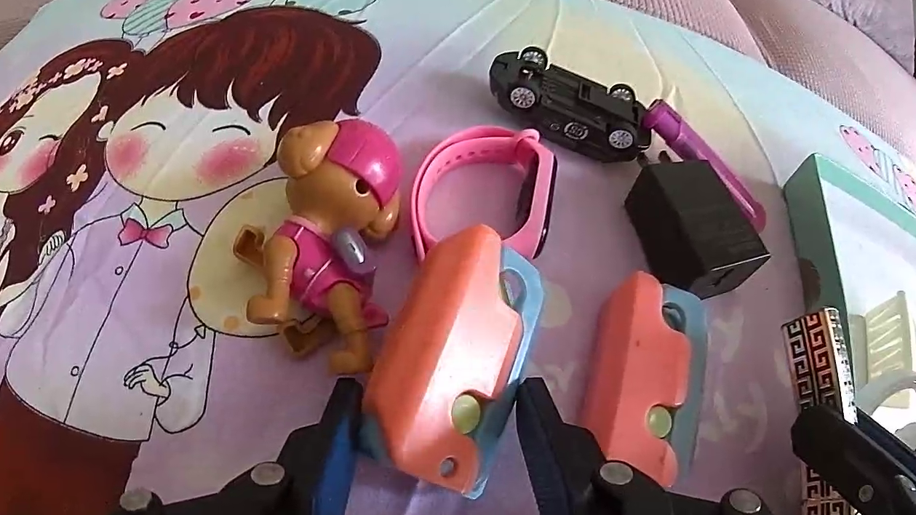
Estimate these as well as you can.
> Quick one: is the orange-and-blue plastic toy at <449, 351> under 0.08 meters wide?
yes
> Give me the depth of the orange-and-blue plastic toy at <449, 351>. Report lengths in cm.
It's about 10.8 centimeters away.
